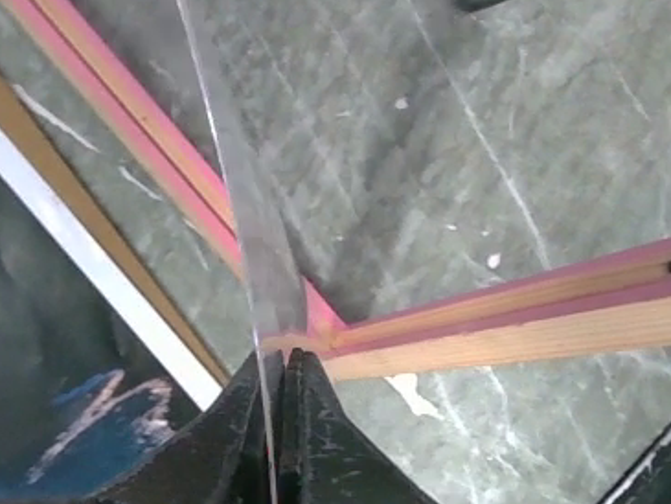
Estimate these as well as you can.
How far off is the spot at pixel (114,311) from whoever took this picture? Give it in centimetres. About 42.1 centimetres.
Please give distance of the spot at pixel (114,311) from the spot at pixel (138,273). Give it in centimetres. I'd say 2.5 centimetres.
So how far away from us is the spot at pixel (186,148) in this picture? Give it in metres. The depth is 0.410 metres.
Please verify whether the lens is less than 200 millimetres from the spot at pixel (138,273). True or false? False.
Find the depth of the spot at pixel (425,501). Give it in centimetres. Approximately 8.0 centimetres.
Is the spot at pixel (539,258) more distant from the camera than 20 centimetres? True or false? True.
